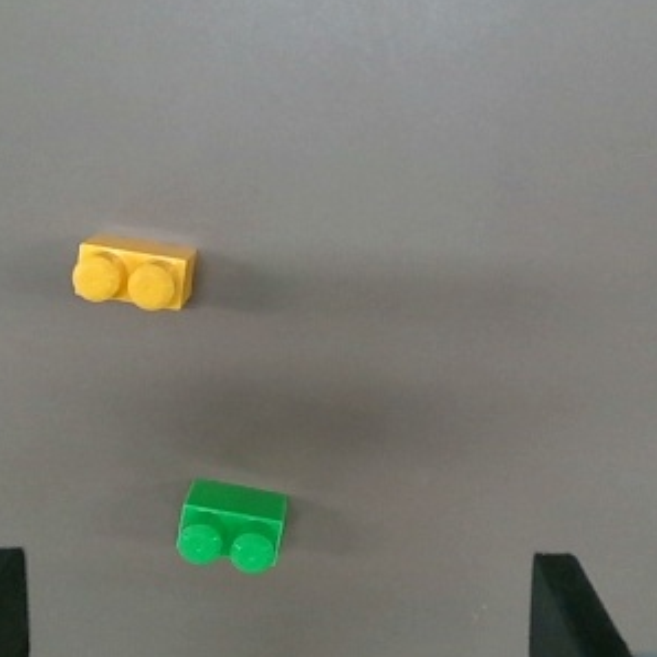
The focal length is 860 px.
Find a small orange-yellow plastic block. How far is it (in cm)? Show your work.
Location: (142, 272)
Edge pixels: (74, 263), (190, 282)
Span in the image = √((190 − 74)² + (282 − 263)²) = 118 px
Real span ≈ 6.5 cm
Depth = focal length × real span ÷ span in the image = 860 × 6.5 ÷ 118 = 47.4 cm
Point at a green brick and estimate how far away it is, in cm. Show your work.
Location: (234, 523)
Edge pixels: (180, 518), (280, 536)
Span in the image = √((280 − 180)² + (536 − 518)²) = 102 px
Real span ≈ 6.2 cm
Depth = focal length × real span ÷ span in the image = 860 × 6.2 ÷ 102 = 52.3 cm
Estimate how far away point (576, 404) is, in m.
0.550
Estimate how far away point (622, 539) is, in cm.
56.7
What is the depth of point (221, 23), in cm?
50.8
